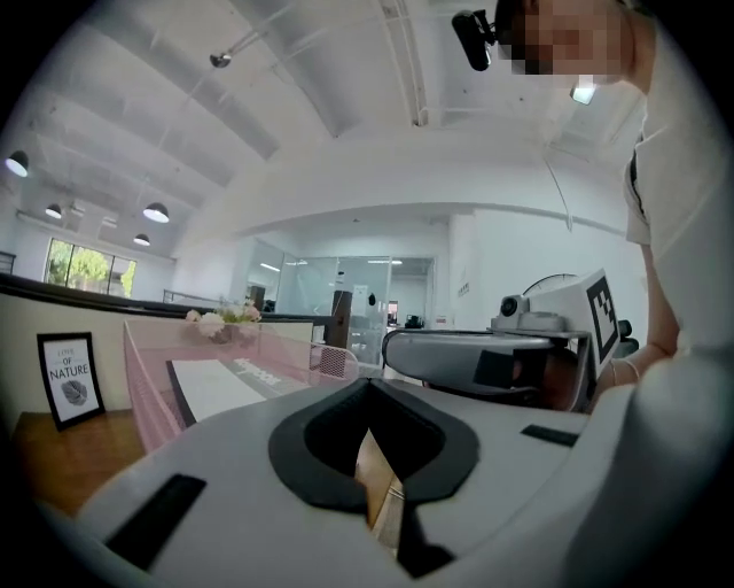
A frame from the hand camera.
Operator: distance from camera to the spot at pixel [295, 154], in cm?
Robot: Roughly 227.3 cm from the viewpoint.
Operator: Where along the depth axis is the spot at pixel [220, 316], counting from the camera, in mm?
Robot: It's 392 mm away.
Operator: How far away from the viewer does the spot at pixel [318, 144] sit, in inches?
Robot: The camera is 84.6 in from the spot at pixel [318, 144].
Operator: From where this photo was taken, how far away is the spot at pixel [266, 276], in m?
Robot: Roughly 3.700 m from the viewpoint.
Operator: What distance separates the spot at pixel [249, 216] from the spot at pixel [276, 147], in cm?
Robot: Around 134.0 cm, point to point.
